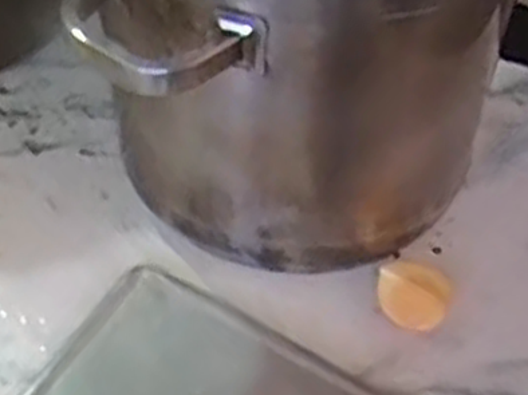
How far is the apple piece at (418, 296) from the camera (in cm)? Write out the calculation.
Endpoints: (376, 295), (452, 295)
Physical size ≈ 5.2 cm
Apparent size = 452 − 376 = 76 px
Focal length ≈ 990 px
Depth = focal length × physical size ÷ apparent size = 990 × 5.2 ÷ 76 = 67.7 cm
